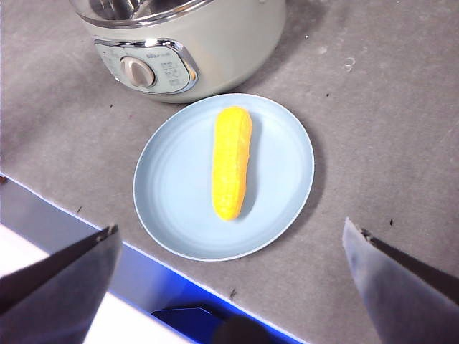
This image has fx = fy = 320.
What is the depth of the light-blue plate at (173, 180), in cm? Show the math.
Real size ≈ 20.2 cm
Opposite edges: (159, 242), (289, 112)
Apparent size = √((289 − 159)² + (242 − 112)²) = 184 px
Depth = focal length × real size ÷ apparent size = 320 × 20.2 ÷ 184 = 35.1 cm
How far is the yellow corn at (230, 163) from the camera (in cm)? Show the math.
Real size ≈ 3.6 cm
Opposite edges: (213, 162), (247, 164)
Apparent size = √((247 − 213)² + (164 − 162)²) = 34 px
Depth = focal length × real size ÷ apparent size = 320 × 3.6 ÷ 34 = 33.9 cm
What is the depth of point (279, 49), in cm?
44.5
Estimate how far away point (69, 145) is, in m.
0.46
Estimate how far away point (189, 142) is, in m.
0.40
